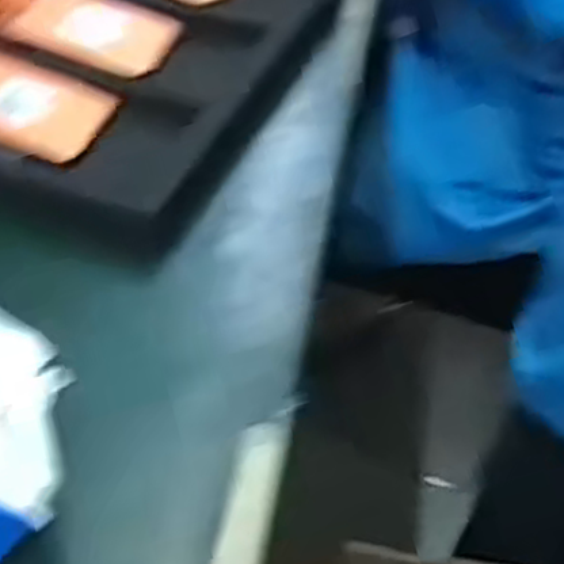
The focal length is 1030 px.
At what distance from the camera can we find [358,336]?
1.43 meters

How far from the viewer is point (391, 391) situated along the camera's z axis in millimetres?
1418

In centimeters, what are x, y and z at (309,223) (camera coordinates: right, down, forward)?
(1.7, -3.8, 67.2)

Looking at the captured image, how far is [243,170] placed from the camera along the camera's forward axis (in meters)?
0.68

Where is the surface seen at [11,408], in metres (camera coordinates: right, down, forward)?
(-0.129, 0.061, 0.482)

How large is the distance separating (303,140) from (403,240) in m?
0.34

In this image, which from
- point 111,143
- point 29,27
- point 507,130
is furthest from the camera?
point 507,130

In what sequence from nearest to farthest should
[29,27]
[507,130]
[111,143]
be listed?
[111,143]
[29,27]
[507,130]

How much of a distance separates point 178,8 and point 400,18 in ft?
1.05

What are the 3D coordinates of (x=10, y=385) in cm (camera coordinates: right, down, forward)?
(-13.2, 5.0, 49.0)

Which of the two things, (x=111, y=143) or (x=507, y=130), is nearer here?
(x=111, y=143)

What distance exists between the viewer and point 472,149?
39.83 inches

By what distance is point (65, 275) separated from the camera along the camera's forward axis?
0.64 m

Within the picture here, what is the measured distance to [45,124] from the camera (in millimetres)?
706

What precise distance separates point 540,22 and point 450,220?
0.781 ft

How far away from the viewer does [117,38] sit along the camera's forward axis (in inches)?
30.58

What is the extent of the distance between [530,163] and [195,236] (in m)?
0.42

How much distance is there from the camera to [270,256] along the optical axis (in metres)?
0.65

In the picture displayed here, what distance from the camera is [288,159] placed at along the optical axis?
2.272 feet

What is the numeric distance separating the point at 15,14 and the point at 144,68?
0.11 metres

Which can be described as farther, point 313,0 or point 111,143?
point 313,0

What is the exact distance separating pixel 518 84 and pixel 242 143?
0.39 metres
